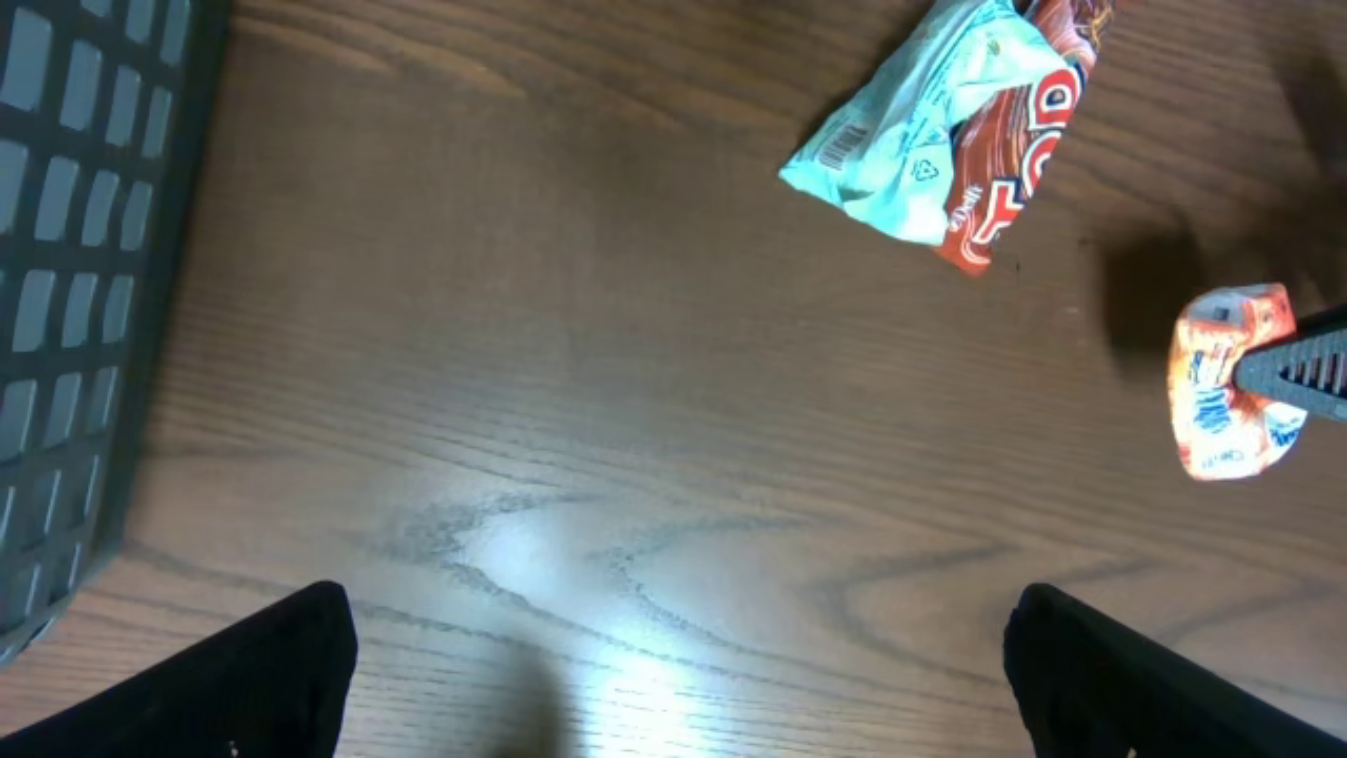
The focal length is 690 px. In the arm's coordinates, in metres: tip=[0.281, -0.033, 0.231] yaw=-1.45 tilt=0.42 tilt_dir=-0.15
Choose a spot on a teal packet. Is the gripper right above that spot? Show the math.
Teal packet: at (872, 165)
Going straight down, the gripper lands at: (618, 423)
Offset right in the image ≈ 0.107 m
Offset up in the image ≈ 0.117 m
Image right, in the arm's axes = (cos(yaw), sin(yaw)) = (cos(-1.45), sin(-1.45)) = (0.121, -0.993)
Image up, in the arm's axes = (-sin(yaw), cos(yaw)) = (0.993, 0.121)
Move = offset right × image right + offset up × image up = 0.107 × (0.121, -0.993) + 0.117 × (0.993, 0.121) = (0.129, -0.092) m
New position = tip + move = (0.281, -0.033) + (0.129, -0.092) = (0.410, -0.125) m
Distance to move = √(0.129² + (-0.092)²) = 0.158 m
Lined up (within 0.02 m)? 0.158 ≥ 0.02, so no
